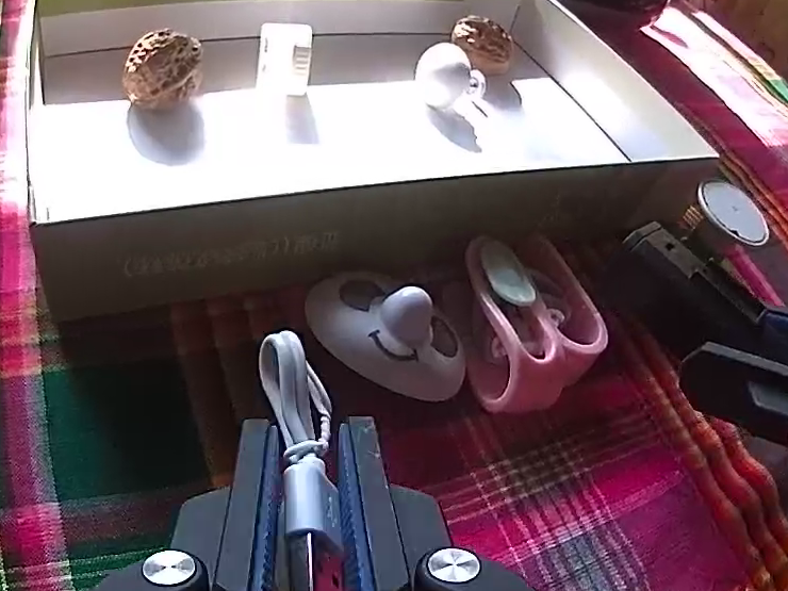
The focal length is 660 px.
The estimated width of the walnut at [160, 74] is 28 millimeters.
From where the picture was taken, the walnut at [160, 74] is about 220 millimeters away.
